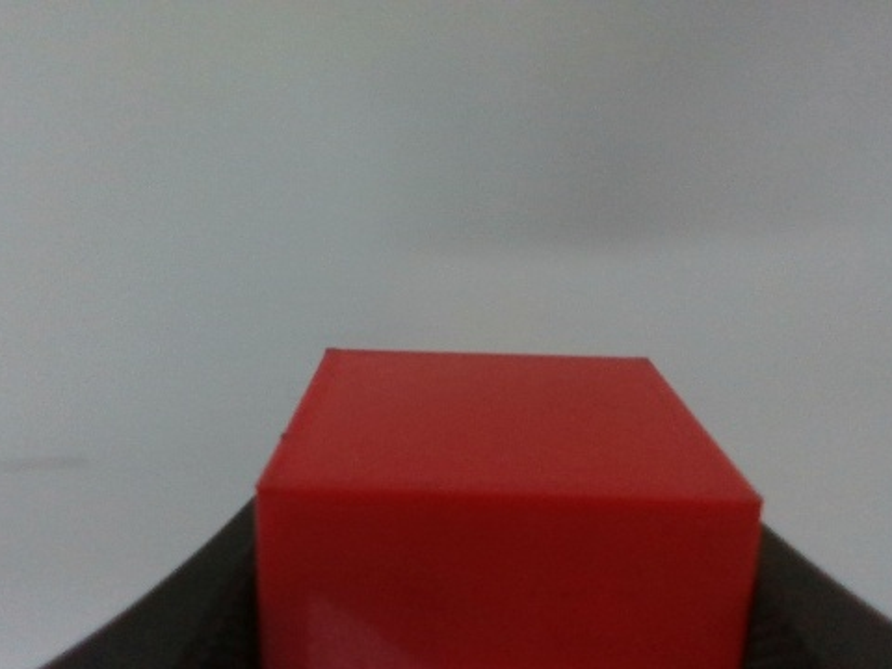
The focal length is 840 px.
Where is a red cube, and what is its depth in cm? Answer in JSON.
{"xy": [510, 508], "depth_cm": 9.0}
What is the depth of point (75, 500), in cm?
21.6
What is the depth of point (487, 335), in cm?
20.2
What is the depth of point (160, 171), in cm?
19.5
